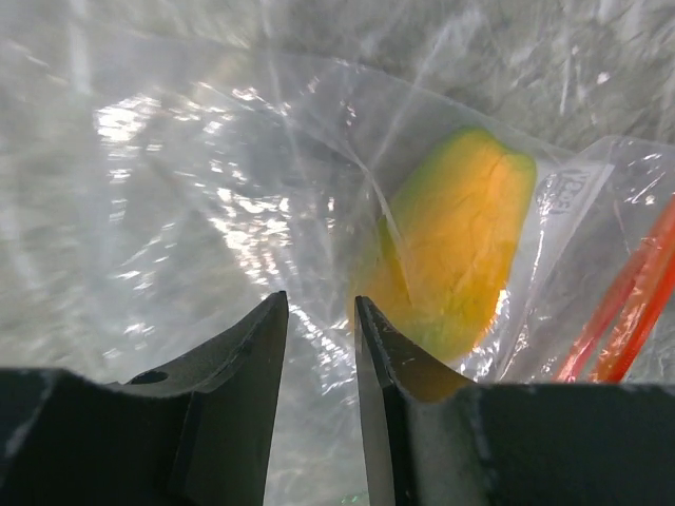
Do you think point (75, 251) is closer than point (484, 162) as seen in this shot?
No

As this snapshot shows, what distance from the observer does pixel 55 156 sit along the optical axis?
17.9 cm

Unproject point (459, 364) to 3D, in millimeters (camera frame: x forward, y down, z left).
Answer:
(252, 67, -76)

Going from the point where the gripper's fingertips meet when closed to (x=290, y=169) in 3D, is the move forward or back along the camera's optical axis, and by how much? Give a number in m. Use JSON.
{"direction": "forward", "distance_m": 0.043}

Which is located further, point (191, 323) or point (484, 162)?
point (191, 323)

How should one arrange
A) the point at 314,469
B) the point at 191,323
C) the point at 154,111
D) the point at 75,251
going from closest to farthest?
the point at 154,111 < the point at 75,251 < the point at 191,323 < the point at 314,469

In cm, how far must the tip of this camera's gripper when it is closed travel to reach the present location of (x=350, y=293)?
7.6

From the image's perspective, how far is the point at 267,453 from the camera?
0.395 feet

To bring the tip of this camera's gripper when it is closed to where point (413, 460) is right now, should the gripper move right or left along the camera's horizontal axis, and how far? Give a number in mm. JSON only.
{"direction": "right", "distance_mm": 16}

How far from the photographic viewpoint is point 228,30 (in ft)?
0.545

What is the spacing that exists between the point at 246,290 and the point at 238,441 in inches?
5.29

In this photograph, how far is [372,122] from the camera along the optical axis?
18.8 cm

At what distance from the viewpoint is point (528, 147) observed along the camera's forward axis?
0.200 meters

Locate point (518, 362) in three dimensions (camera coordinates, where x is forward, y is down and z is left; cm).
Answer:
(25.8, 6.7, -11.4)

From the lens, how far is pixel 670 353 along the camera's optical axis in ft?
0.884

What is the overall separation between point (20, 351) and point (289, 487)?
187mm

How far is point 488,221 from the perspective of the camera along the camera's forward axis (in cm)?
17.8

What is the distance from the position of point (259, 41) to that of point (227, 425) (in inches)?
5.98

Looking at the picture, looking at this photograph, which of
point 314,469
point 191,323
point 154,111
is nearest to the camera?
point 154,111

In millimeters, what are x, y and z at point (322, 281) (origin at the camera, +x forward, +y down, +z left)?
(219, 14, 7)

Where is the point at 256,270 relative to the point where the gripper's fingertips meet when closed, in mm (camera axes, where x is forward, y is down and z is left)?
(63, -10, 35)

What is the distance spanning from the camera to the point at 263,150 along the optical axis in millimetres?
188

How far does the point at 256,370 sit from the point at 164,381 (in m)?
0.033

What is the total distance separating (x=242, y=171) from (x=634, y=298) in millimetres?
233

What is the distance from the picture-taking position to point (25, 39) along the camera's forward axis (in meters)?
0.160

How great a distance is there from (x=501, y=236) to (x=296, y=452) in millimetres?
192
